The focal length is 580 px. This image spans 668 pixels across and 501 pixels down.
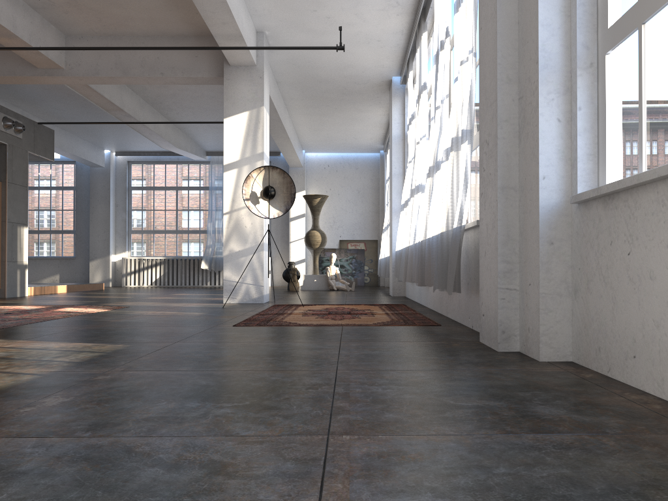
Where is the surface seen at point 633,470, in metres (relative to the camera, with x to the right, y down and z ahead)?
(0.67, 0.50, 1.40)

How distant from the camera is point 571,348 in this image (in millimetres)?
3052

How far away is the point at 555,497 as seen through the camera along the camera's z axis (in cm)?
123

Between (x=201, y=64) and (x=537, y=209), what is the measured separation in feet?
22.8

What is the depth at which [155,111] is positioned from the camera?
495 inches

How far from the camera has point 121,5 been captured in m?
7.60

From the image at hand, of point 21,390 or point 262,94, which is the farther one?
point 262,94

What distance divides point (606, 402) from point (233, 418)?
1.33m

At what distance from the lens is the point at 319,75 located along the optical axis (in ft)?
34.0

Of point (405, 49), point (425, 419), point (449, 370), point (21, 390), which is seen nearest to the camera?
point (425, 419)

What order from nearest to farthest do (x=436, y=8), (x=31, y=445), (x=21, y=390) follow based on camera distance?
(x=31, y=445) < (x=21, y=390) < (x=436, y=8)

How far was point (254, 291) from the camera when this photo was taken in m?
8.40

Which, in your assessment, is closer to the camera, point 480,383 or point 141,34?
point 480,383

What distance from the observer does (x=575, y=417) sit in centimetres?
190

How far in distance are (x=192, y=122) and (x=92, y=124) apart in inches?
162

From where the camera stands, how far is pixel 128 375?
2.66 metres

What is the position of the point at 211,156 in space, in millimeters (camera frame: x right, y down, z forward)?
(-4344, -3139, 17069)

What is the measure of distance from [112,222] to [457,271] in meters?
14.8

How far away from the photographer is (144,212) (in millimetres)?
17245

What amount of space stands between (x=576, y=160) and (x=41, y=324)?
15.3 feet

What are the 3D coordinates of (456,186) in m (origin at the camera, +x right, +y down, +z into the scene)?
(0.81, -0.63, 4.79)

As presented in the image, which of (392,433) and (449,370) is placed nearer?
(392,433)

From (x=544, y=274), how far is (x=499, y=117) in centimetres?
101
